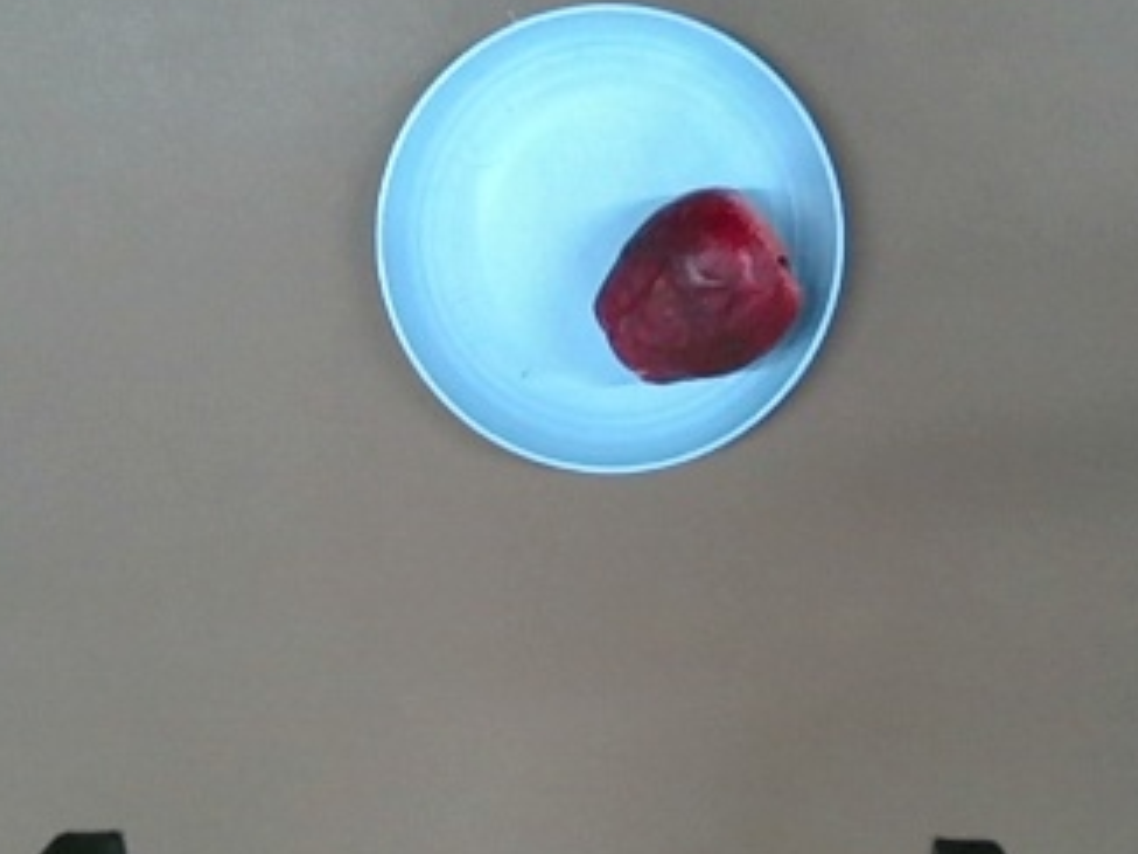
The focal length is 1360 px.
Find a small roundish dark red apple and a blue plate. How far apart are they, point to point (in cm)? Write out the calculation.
Small roundish dark red apple: at (698, 295), depth ~ 53.6 cm
Blue plate: at (590, 113), depth ~ 57.9 cm
Gap across the image ~ 9.2 cm
Depth gap = 57.9 - 53.6 = 4.3 cm
Straight-line distance = sqrt(gap across the image**2 + depth gap**2) = sqrt(9.2**2 + 4.3**2) = 10.2 cm
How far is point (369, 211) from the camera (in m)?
0.600
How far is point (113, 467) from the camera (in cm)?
63.1
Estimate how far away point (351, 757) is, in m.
0.658
